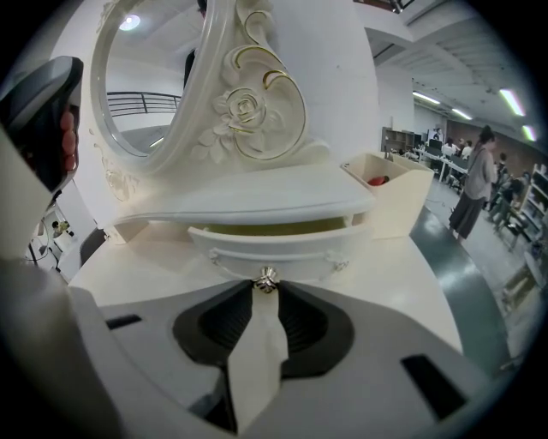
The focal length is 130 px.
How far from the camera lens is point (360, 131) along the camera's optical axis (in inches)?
6.87

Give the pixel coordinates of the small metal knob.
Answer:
(267,279)

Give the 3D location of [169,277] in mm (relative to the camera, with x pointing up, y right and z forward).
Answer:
(-103, -180, 180)

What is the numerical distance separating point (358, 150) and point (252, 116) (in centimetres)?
19.1

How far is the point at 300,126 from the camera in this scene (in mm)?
165

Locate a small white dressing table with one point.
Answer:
[258,201]

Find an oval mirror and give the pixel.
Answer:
[150,78]

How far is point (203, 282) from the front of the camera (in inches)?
6.64

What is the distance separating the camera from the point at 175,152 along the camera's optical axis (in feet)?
0.671

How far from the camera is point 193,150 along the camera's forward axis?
0.208 meters

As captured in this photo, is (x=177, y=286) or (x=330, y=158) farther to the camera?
(x=330, y=158)

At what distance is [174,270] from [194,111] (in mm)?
275

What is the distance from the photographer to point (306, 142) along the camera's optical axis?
18.0 centimetres

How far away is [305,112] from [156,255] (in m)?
0.391

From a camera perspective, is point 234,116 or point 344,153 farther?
point 344,153

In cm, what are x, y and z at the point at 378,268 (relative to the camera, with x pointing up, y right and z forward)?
(-7.1, 14.9, 14.4)

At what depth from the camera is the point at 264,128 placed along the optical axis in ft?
0.565

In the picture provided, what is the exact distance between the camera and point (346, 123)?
17.1 centimetres

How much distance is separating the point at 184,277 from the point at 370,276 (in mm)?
279

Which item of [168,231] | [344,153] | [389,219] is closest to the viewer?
[389,219]
